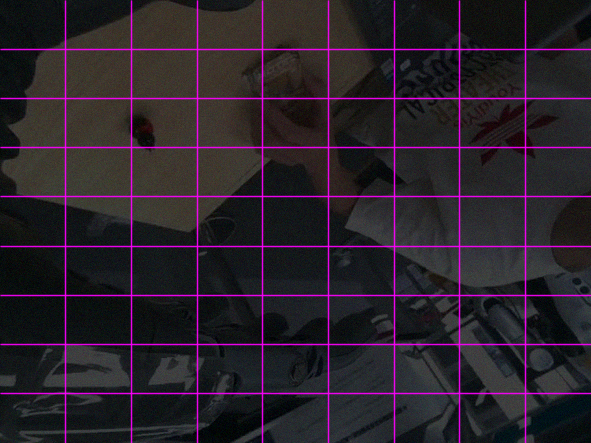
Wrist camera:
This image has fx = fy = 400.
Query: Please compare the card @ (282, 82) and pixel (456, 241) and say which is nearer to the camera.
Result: Going with the card @ (282, 82).
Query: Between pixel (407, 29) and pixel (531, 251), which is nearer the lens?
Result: pixel (407, 29)
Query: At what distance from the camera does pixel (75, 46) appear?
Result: I'd estimate 30.7 cm.
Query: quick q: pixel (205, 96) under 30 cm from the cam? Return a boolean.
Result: false
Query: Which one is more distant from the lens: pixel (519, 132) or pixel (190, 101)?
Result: The more distant is pixel (519, 132).
